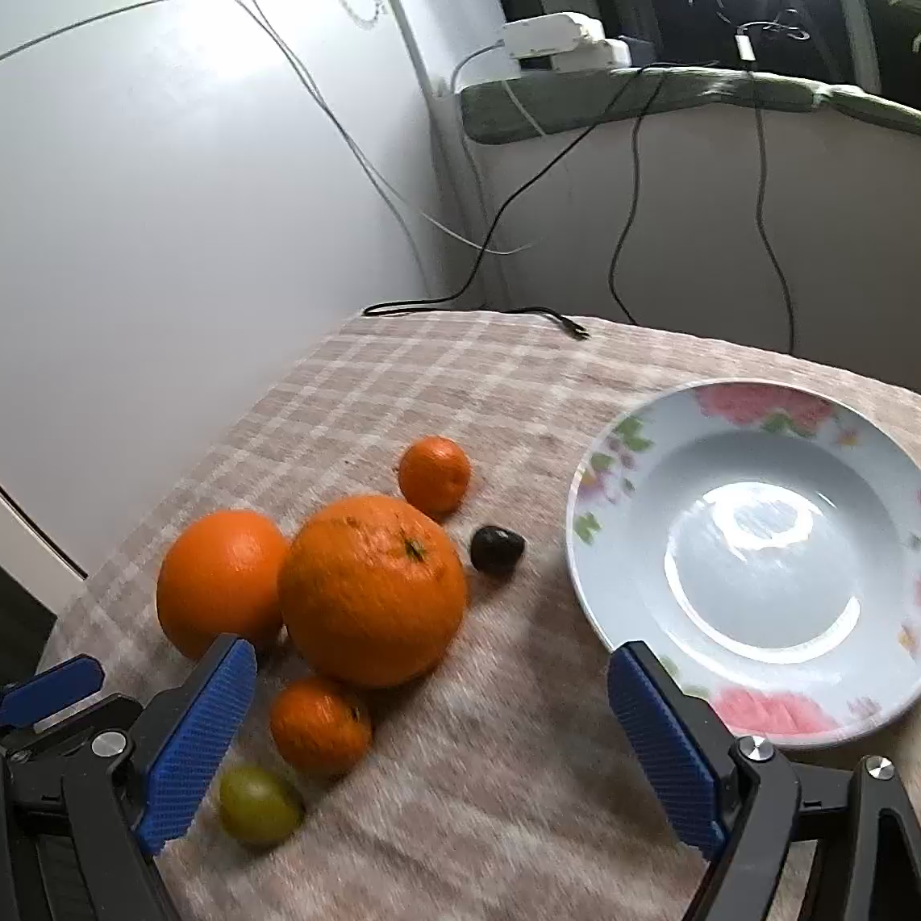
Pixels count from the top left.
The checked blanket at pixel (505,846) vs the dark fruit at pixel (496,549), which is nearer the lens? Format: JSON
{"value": "checked blanket"}
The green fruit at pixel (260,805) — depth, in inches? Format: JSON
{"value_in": 6}
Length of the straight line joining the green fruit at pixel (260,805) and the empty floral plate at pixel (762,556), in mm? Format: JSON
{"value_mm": 239}
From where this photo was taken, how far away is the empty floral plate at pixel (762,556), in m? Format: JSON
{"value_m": 0.19}
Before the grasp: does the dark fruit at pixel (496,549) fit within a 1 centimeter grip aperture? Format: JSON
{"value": false}
